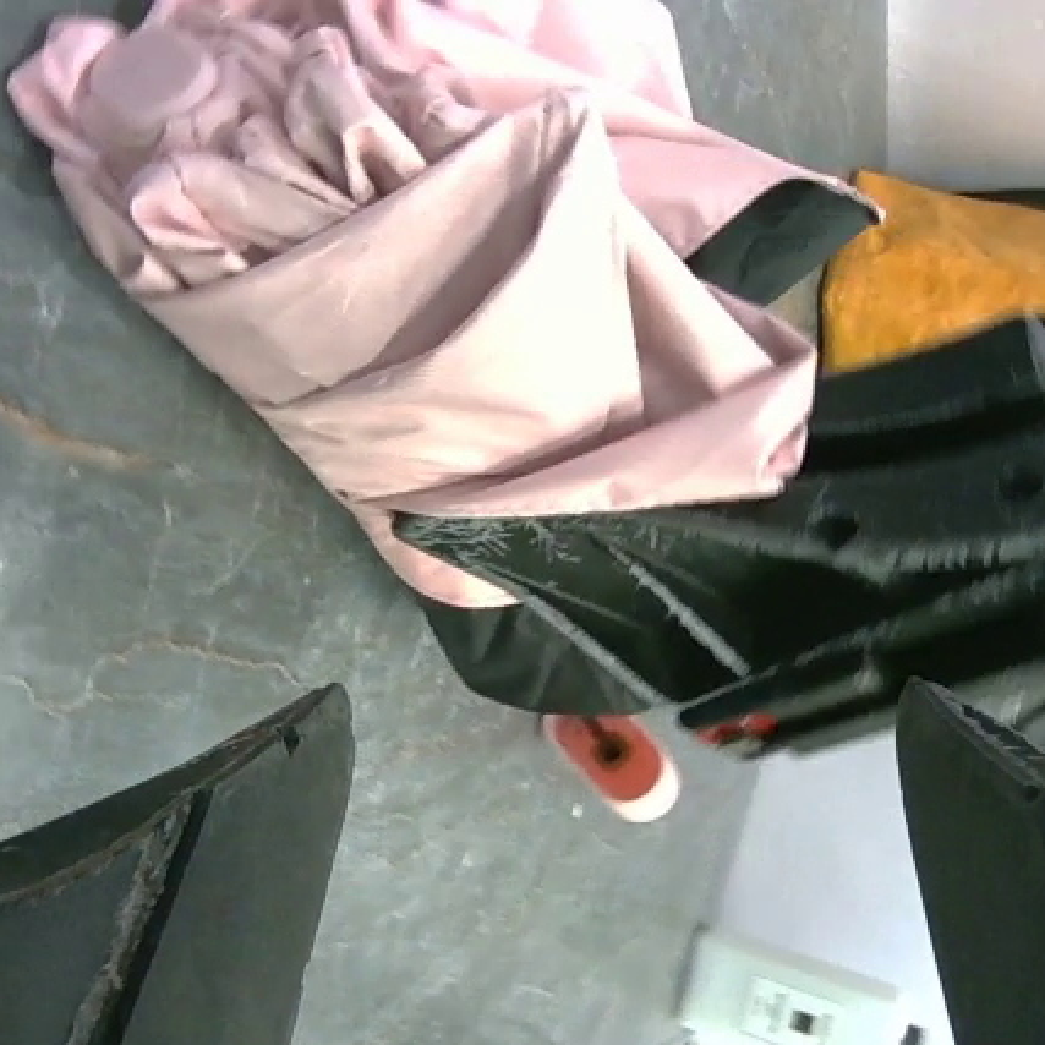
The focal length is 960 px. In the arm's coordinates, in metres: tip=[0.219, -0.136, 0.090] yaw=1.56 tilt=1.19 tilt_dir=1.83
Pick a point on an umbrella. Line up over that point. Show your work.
Umbrella: at (451, 270)
Where the gripper would land: (186, 592)
Gap right in the picture: about 0.015 m
Gap up in the picture: about 0.061 m
Picture right, in the arm's axes = (cos(yaw), sin(yaw)) = (cos(1.56), sin(1.56)) = (0.011, 1.000)
Picture up, in the arm's axes = (-sin(yaw), cos(yaw)) = (-1.000, 0.011)
Move = gap right * picture right + gap up * picture up = 0.015 * (0.011, 1.000) + 0.061 * (-1.000, 0.011) = (-0.061, 0.016) m
New position = tip + move = (0.219, -0.136) + (-0.061, 0.016) = (0.158, -0.120) m
Length of the move = sqrt((-0.061)^2 + 0.016^2) = 0.063 m
Lined up before the move (within 0.02 m)? 0.063 >= 0.02, so no
